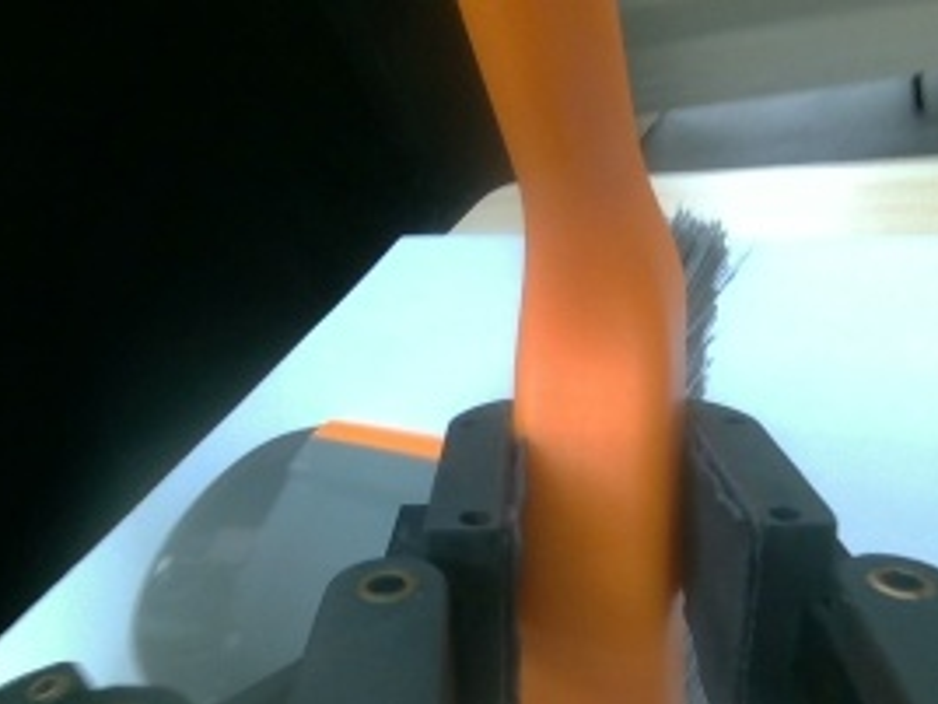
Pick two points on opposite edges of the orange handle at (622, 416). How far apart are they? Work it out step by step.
Actual span ≈ 2.0 cm
Opposite edges: (517, 424), (681, 412)
Span in pixels = √((681 - 517)² + (424 - 412)²) = 164 px
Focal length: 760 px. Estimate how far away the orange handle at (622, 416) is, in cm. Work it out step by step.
Distance from the camera = focal length × actual span / span in pixels = 760 × 2.0 / 164 = 9.3 cm
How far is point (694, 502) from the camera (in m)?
0.092
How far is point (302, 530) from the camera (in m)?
0.339
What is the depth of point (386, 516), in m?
0.324
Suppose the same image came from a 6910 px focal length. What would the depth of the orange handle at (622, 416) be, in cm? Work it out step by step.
Distance from the camera = focal length × actual span / span in pixels = 6910 × 2.0 / 164 = 84.3 cm
